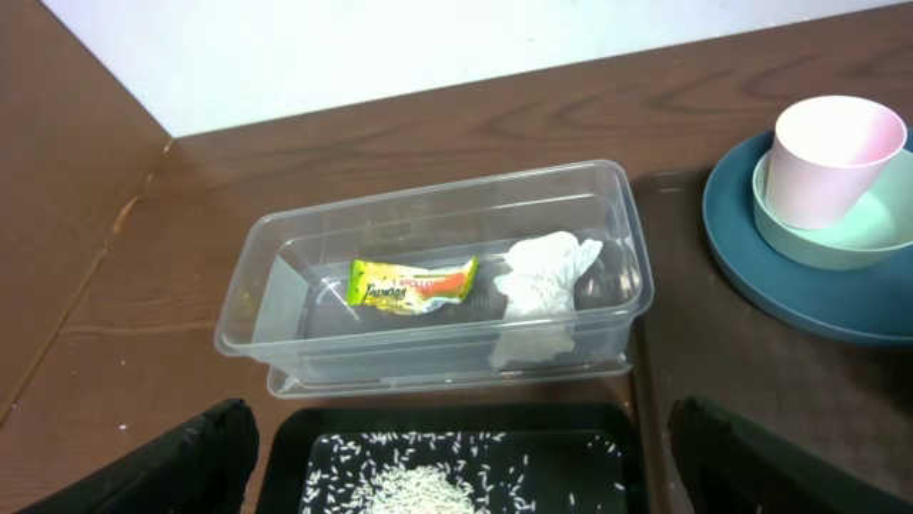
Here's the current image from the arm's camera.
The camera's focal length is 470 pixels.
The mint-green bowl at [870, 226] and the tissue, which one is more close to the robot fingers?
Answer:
the tissue
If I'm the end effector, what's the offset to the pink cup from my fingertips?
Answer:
right by 29.1 cm, then up by 0.4 cm, then forward by 28.5 cm
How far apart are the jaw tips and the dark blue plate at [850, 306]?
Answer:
38.4 cm
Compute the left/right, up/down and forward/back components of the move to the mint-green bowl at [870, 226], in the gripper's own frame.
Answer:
right by 32.8 cm, then down by 6.6 cm, then forward by 27.0 cm
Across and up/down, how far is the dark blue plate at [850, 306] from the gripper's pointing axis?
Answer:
right by 29.2 cm, then down by 11.1 cm
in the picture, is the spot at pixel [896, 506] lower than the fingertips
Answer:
yes
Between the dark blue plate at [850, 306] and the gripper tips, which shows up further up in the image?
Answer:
the dark blue plate at [850, 306]
